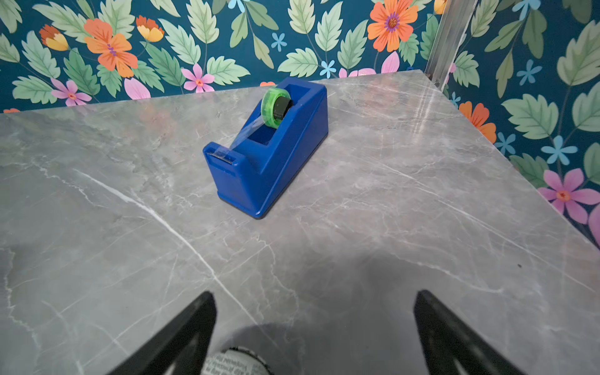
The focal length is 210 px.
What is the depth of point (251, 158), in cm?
19.9
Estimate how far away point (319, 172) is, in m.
0.252
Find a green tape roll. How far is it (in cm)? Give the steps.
Pixel: (276, 92)
Opposite edges: (266, 124), (280, 88)
Apparent size = √((280 − 266)² + (124 − 88)²) = 39 px
Real size ≈ 3.9 cm
Depth = focal length × real size / apparent size = 210 × 3.9 / 39 = 21.0 cm
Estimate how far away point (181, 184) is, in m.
0.255
